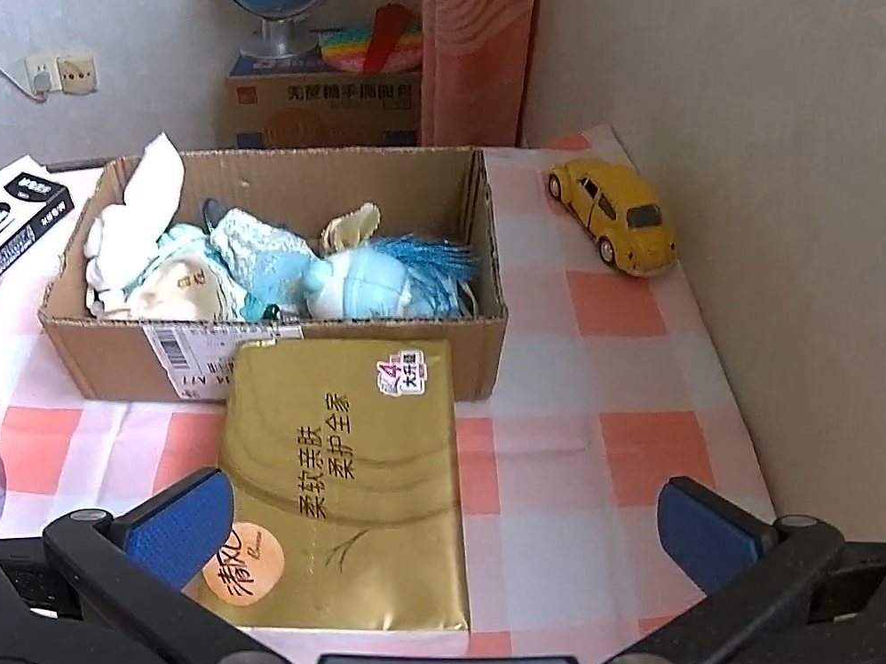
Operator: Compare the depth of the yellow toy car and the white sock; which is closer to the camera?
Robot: It's the white sock.
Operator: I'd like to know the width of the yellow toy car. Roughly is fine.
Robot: That'd be about 5 cm.
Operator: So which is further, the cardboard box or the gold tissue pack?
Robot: The cardboard box lies farther out.
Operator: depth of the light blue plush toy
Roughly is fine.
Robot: Roughly 33 cm from the viewpoint.
